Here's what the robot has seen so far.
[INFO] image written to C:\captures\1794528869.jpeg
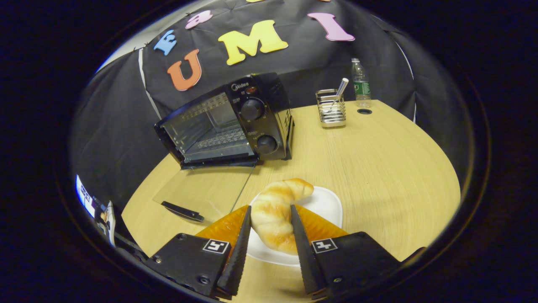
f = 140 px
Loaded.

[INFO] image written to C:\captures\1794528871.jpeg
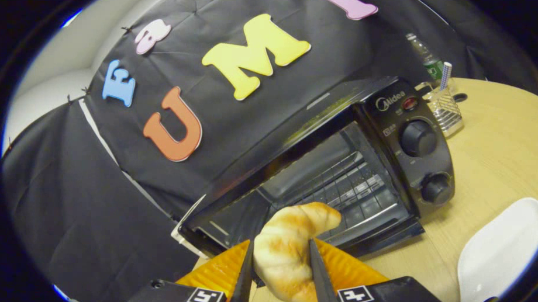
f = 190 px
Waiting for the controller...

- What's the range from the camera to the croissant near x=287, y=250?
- 10.9 cm
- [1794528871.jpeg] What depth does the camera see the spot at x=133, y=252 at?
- 67.6 cm
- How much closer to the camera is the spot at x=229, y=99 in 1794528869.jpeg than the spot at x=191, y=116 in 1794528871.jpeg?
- 50.0 cm
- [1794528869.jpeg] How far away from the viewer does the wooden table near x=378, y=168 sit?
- 20.7 cm
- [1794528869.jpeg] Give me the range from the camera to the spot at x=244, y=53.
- 51.0 cm
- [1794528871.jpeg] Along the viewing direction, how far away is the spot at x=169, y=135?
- 74.4 cm
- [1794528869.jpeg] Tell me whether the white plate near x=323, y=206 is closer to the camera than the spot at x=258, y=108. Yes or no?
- Yes
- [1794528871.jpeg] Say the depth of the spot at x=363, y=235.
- 19.8 cm
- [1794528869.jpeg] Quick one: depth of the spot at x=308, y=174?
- 25.8 cm
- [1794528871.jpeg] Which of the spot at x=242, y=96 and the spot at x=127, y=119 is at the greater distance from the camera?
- The spot at x=127, y=119
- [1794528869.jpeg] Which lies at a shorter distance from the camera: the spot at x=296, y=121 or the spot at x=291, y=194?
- The spot at x=291, y=194
